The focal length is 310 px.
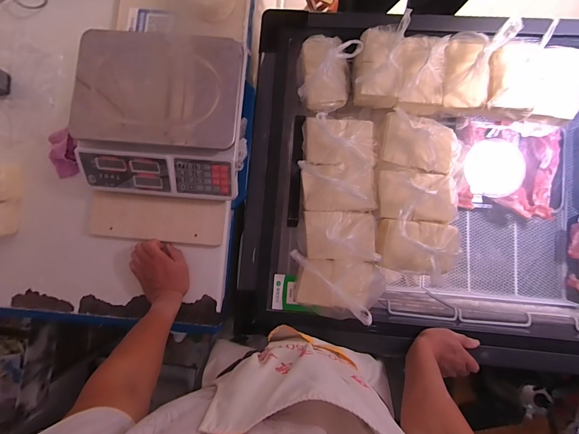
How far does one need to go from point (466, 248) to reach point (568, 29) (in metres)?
0.758

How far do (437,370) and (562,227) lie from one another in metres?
0.866

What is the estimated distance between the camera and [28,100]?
729 mm

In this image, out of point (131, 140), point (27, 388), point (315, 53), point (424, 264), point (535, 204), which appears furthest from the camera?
point (535, 204)

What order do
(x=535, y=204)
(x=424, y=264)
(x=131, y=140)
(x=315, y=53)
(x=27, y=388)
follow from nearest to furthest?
(x=131, y=140) < (x=424, y=264) < (x=315, y=53) < (x=27, y=388) < (x=535, y=204)

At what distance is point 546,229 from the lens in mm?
1108

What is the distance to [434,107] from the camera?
2.434ft

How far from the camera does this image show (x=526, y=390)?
2.906ft

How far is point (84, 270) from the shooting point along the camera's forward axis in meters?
0.710

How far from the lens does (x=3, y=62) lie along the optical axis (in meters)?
0.734

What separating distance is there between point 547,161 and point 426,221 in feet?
2.187

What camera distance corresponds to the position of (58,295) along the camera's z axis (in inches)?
27.82

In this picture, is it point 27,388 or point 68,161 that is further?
point 27,388

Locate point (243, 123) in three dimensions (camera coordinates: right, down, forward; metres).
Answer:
(-0.109, -0.222, 0.738)

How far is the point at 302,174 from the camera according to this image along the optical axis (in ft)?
2.332

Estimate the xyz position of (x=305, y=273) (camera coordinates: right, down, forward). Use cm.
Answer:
(3.6, 12.7, 71.6)

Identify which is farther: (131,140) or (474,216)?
(474,216)

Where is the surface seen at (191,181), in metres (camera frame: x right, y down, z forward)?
(-0.207, -0.074, 0.651)

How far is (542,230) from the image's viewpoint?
1.109 metres

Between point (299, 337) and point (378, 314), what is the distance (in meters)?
0.295

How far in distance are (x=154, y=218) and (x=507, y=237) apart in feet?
3.745

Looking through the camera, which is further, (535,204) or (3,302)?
(535,204)

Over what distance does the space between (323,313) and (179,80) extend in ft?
1.899
